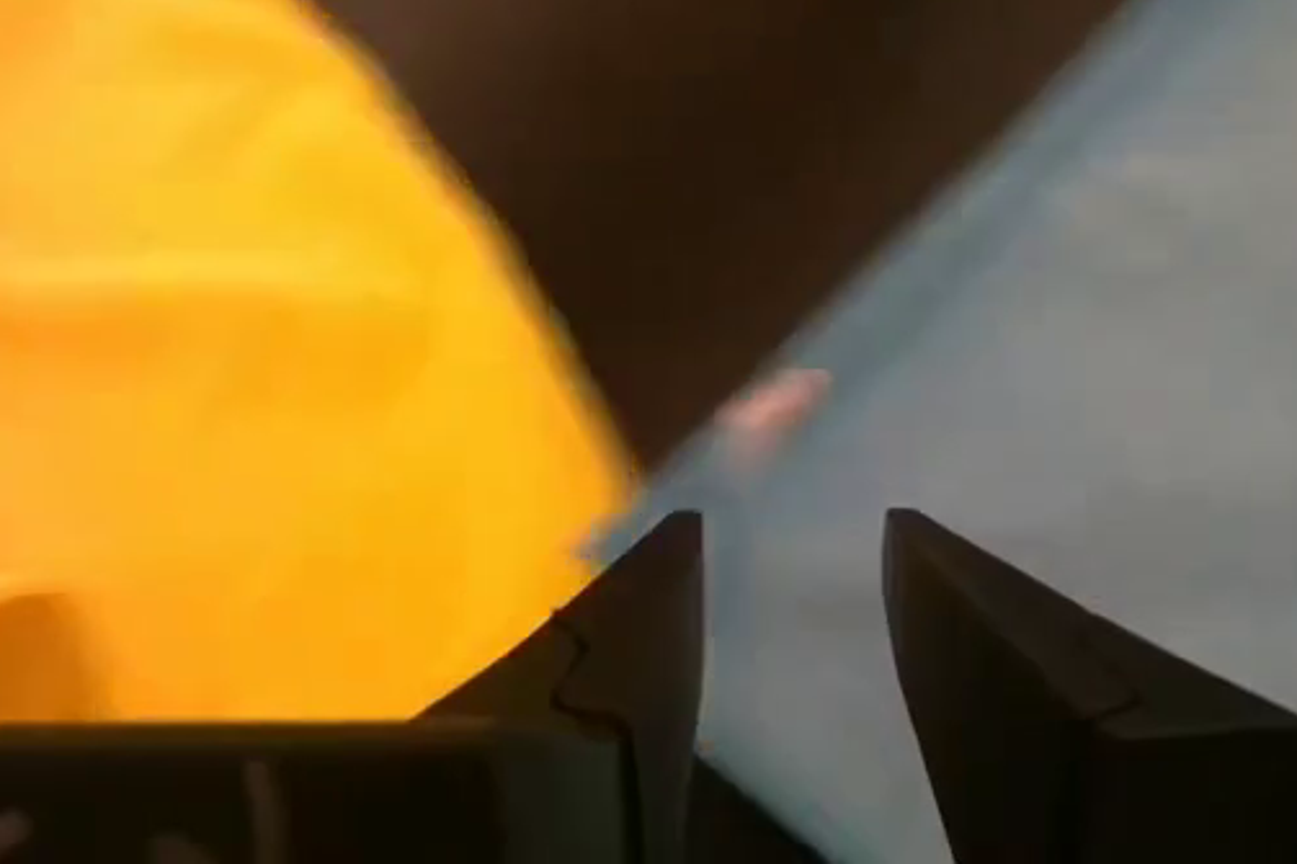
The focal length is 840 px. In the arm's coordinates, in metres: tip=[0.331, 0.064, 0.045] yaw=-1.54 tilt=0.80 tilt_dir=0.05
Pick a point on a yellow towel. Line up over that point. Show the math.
Yellow towel: at (259, 468)
Where the gripper would land: (782, 632)
Gap right in the picture: about -0.107 m
Gap up in the picture: about 0.033 m
Picture right, in the arm's axes = (cos(yaw), sin(yaw)) = (cos(-1.54), sin(-1.54)) = (0.031, -1.000)
Picture up, in the arm's axes = (-sin(yaw), cos(yaw)) = (1.000, 0.031)
Move = gap right * picture right + gap up * picture up = -0.107 * (0.031, -1.000) + 0.033 * (1.000, 0.031) = (0.030, 0.108) m
Target = tip + move = (0.331, 0.064) + (0.030, 0.108) = (0.361, 0.172) m
Length of the move = sqrt(0.030^2 + 0.108^2) = 0.112 m
Already lined up (within 0.02 m)? 0.112 >= 0.02, so no
